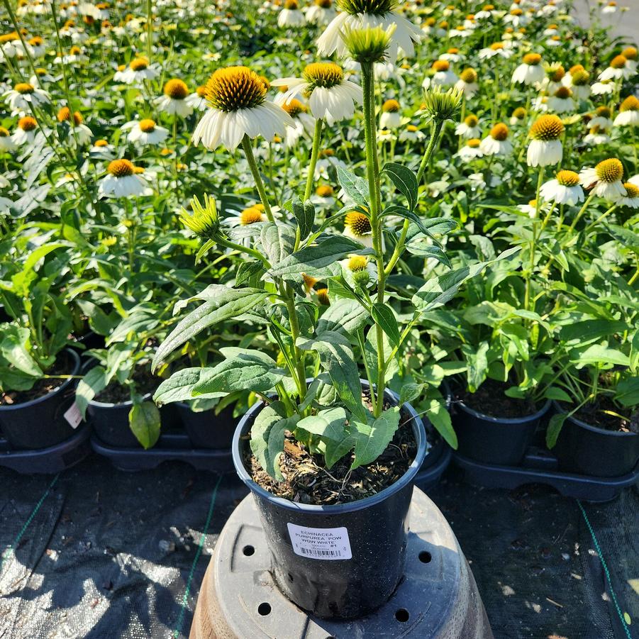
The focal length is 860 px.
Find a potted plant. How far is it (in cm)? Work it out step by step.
Location: (332, 415)
Edge pixels: (311, 66), (332, 615)
Span in the image = sqrt((332 - 311)**2 + (615 - 66)**2) = 549 px
True span ~ 49.1 cm
Depth = focal length * true span / span in the image = 860 * 49.1 / 549 = 76.9 cm
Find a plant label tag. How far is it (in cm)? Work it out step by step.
Location: (320, 542)
Edge pixels: (290, 537), (349, 547)
Span in the image = sqrt((349 - 290)**2 + (547 - 537)**2) = 60 px
True span ~ 5.5 cm
Depth = focal length * true span / span in the image = 860 * 5.5 / 60 = 78.8 cm
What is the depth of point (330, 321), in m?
0.79
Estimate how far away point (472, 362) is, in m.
1.07
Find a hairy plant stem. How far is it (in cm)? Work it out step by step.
Location: (373, 210)
Edge pixels: (367, 62), (379, 414)
Span in the image = sqrt((379 - 367)**2 + (414 - 62)**2) = 352 px
True span ~ 27.0 cm
Depth = focal length * true span / span in the image = 860 * 27.0 / 352 = 66.0 cm
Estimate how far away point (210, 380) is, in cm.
71.6
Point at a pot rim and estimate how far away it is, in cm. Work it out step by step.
Location: (330, 507)
Edge pixels: (238, 473), (421, 463)
Span in the image = sqrt((421 - 238)**2 + (473 - 463)**2) = 183 px
True span ~ 16.3 cm
Depth = focal length * true span / span in the image = 860 * 16.3 / 183 = 76.6 cm
